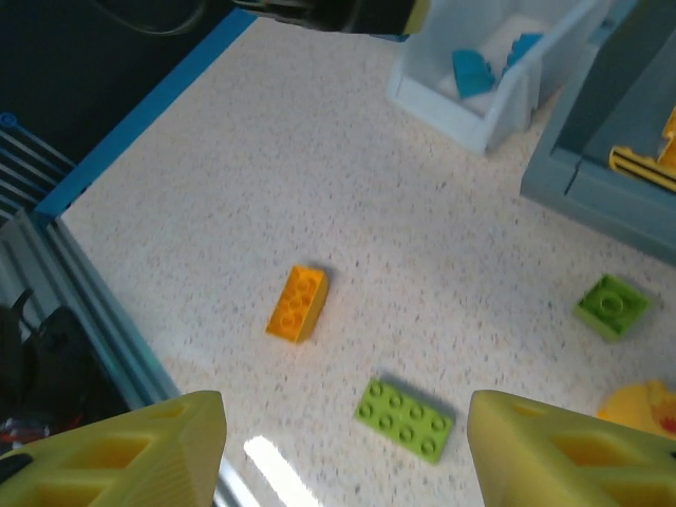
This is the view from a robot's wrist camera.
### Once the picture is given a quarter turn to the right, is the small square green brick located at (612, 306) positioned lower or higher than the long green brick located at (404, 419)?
lower

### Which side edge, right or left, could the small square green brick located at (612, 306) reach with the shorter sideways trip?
right

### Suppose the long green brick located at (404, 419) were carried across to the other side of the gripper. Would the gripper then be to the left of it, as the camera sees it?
no

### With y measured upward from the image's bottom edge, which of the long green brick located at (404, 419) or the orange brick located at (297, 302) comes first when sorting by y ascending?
the long green brick

